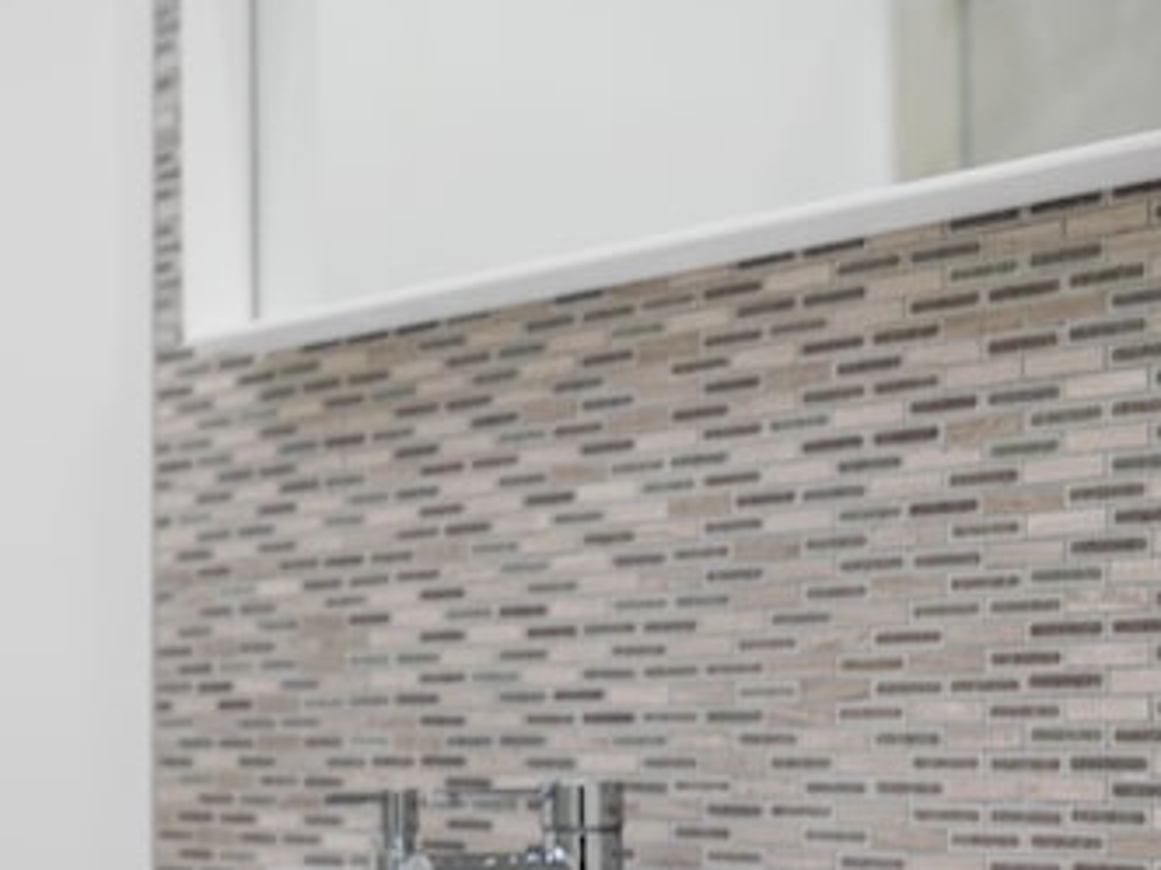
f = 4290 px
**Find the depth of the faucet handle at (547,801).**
232.3 centimeters, roughly.

